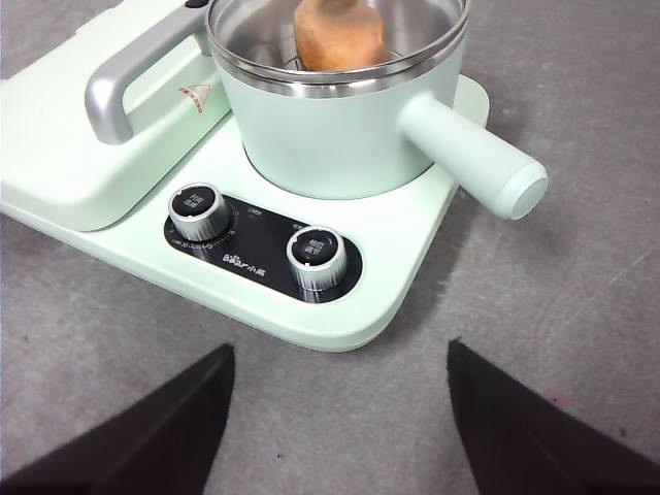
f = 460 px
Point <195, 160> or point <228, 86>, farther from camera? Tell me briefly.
Point <195, 160> is further away.

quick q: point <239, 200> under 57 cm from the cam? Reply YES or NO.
YES

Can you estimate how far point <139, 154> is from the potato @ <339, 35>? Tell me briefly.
Just about 14.9 cm.

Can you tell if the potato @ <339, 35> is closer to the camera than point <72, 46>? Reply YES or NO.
YES

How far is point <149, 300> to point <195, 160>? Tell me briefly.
They're about 10.7 cm apart.

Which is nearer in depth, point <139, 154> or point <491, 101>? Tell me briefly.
Point <139, 154> sits closer.

